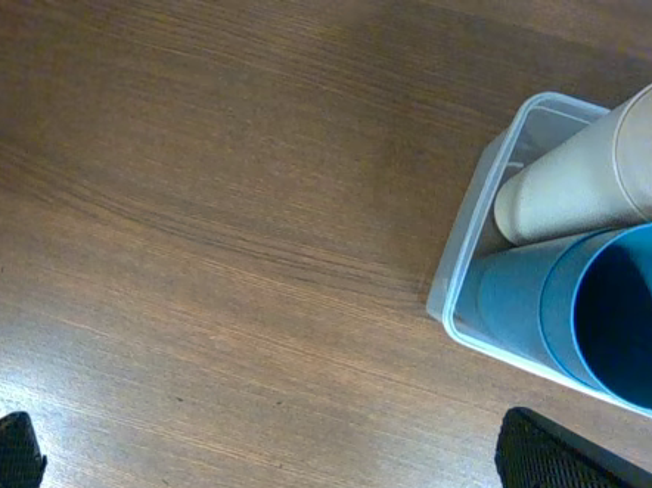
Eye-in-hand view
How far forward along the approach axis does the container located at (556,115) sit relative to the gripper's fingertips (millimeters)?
270
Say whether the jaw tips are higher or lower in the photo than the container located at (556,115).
lower
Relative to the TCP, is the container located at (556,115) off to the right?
yep
